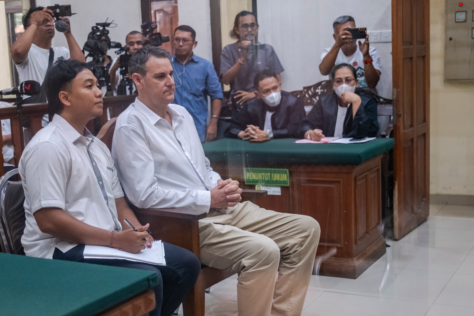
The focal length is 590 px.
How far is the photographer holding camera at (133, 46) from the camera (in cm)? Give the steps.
Endpoints: (132, 31), (116, 95)
Physical span ≈ 43.1 cm
Span in the image = √((132 - 116)² + (95 - 31)²) = 66 px
Depth = focal length · physical span / span in the image = 590 · 43.1 / 66 = 385.3 cm
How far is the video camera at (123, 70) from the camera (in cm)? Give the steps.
Endpoints: (124, 46), (125, 94)
Physical span ≈ 26.4 cm
Span in the image = √((125 - 124)² + (94 - 46)²) = 48 px
Depth = focal length · physical span / span in the image = 590 · 26.4 / 48 = 324.5 cm
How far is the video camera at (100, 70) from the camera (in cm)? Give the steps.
Endpoints: (116, 24), (99, 88)
Physical span ≈ 35.8 cm
Span in the image = √((116 - 99)² + (88 - 24)²) = 66 px
Depth = focal length · physical span / span in the image = 590 · 35.8 / 66 = 320.0 cm
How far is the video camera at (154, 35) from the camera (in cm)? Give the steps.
Endpoints: (149, 21), (159, 46)
Physical span ≈ 15.5 cm
Span in the image = √((159 - 149)² + (46 - 21)²) = 27 px
Depth = focal length · physical span / span in the image = 590 · 15.5 / 27 = 338.7 cm
